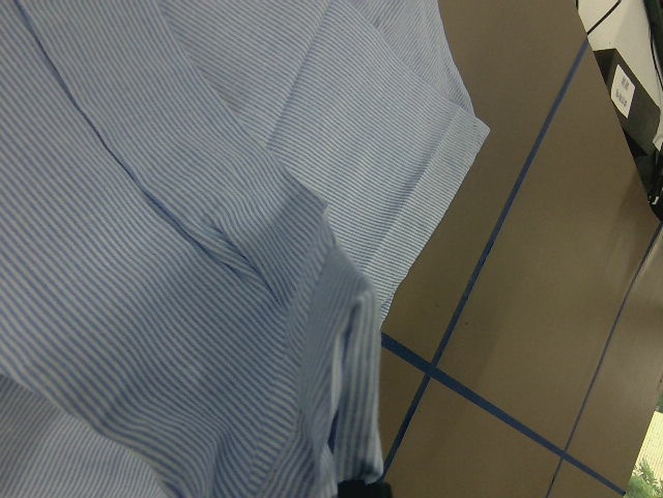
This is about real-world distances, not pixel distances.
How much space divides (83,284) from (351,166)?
18.7 cm

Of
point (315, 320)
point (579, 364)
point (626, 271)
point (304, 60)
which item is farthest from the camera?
point (626, 271)

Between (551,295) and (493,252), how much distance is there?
15.5cm

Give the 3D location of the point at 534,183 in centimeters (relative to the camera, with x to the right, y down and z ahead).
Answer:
(21.2, -7.2, 50.6)

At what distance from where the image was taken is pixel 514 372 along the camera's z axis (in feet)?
1.820

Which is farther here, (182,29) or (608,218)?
(608,218)

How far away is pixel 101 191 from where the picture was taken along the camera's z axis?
228 mm

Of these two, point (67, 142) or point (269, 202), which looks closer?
point (67, 142)

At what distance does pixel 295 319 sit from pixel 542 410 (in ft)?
1.786

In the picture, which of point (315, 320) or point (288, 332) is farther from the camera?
point (288, 332)

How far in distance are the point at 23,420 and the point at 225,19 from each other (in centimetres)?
22.6

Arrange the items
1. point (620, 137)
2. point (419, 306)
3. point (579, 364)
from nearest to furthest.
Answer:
point (419, 306)
point (620, 137)
point (579, 364)

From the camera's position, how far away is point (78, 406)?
0.213 meters

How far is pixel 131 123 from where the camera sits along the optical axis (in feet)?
0.773

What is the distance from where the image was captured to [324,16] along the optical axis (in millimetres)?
296

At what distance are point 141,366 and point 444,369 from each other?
1.013 ft

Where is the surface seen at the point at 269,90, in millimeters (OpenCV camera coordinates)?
(-36, -94, 282)

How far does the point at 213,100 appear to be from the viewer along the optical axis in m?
0.260

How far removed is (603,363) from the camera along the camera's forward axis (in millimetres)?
744

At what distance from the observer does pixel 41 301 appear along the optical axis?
20.8 centimetres

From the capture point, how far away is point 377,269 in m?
0.354

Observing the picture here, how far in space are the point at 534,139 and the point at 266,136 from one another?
32.1 centimetres

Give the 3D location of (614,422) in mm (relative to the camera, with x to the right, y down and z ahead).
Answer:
(492, 297, 835)
